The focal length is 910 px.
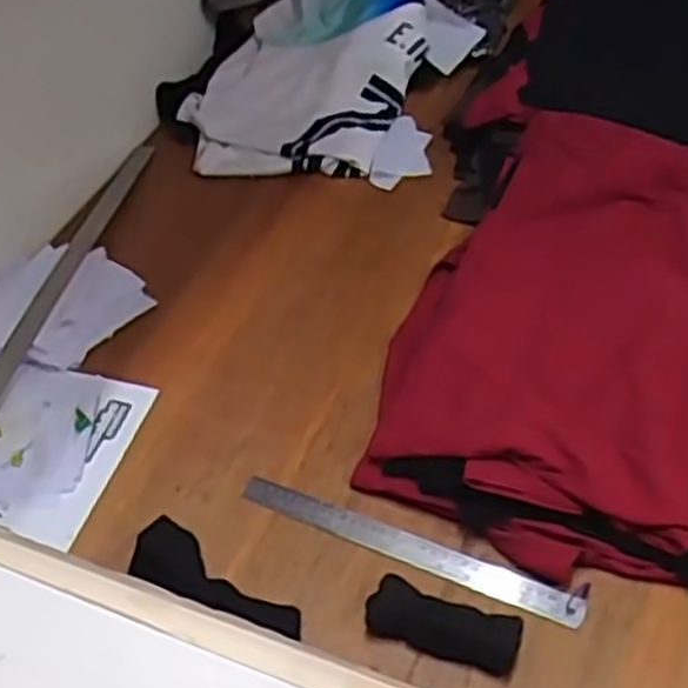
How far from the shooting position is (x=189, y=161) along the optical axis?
48.42 inches

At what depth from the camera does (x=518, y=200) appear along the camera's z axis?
1.077m

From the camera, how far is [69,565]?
2.070 ft

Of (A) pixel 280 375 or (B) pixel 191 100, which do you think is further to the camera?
(B) pixel 191 100

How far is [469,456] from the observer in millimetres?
819

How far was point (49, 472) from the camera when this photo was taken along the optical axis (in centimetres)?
88.9

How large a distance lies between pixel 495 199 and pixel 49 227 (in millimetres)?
629

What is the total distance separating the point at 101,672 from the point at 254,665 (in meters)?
0.095

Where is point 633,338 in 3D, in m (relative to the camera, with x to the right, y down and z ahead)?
(0.301, -0.006, 0.946)

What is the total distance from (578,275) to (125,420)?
1.670ft

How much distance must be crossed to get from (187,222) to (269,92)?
0.899 feet

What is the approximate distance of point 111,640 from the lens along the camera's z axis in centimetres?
58.4

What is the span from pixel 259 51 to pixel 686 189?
0.625 metres

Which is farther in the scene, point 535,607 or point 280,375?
point 280,375

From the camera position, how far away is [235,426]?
91.6 centimetres

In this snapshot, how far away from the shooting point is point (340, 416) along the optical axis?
91.5 cm

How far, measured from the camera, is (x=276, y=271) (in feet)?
3.557

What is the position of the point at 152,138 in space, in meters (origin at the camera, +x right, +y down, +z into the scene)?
(-0.268, -0.288, 1.284)

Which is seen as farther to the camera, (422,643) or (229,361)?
(229,361)

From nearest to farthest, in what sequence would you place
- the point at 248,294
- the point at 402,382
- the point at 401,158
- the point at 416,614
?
the point at 416,614 < the point at 402,382 < the point at 248,294 < the point at 401,158

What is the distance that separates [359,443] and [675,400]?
12.32 inches

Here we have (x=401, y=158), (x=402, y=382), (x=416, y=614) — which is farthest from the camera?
(x=401, y=158)

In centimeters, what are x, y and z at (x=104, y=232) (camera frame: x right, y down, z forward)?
(-28.4, -13.2, 108.5)
